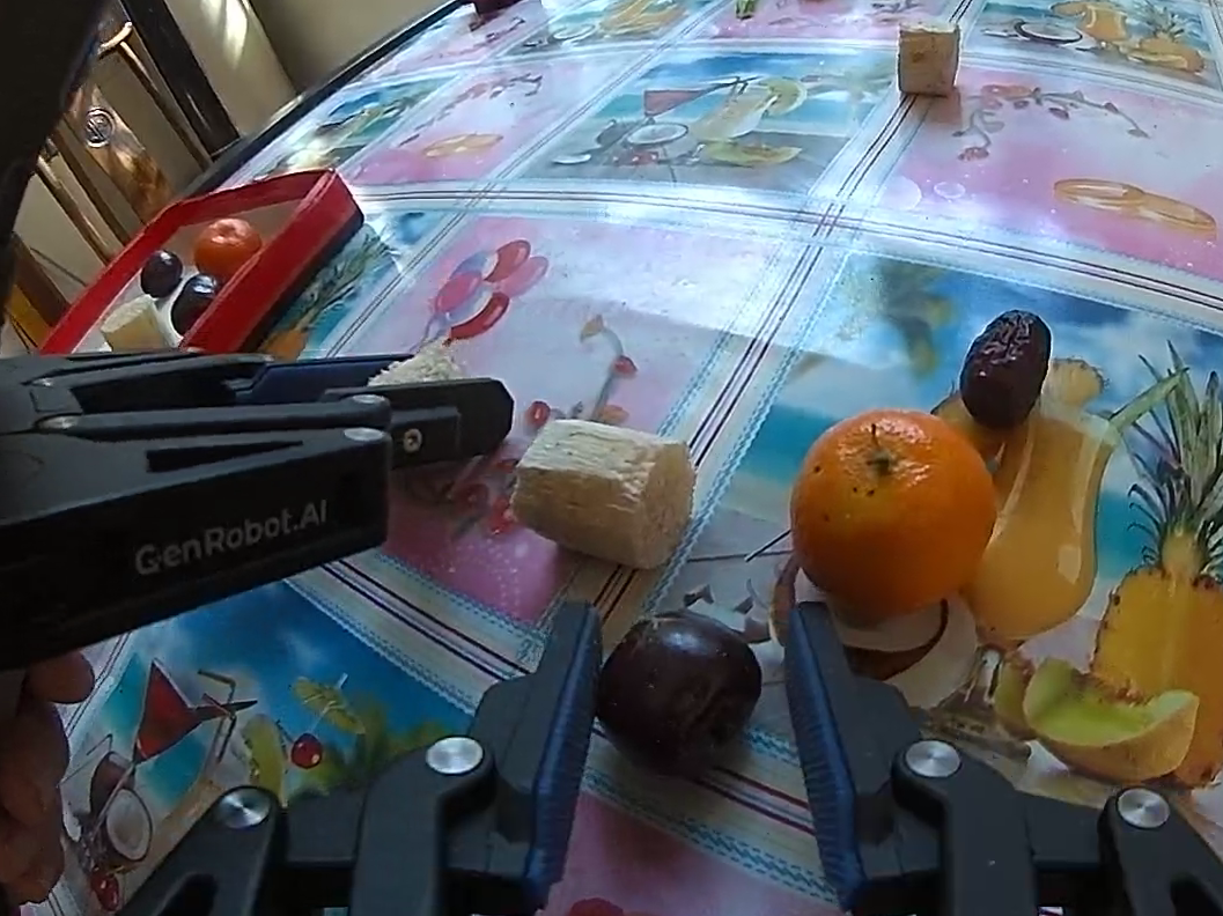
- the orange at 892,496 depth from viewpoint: 10.7 centimetres
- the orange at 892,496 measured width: 3.5 centimetres
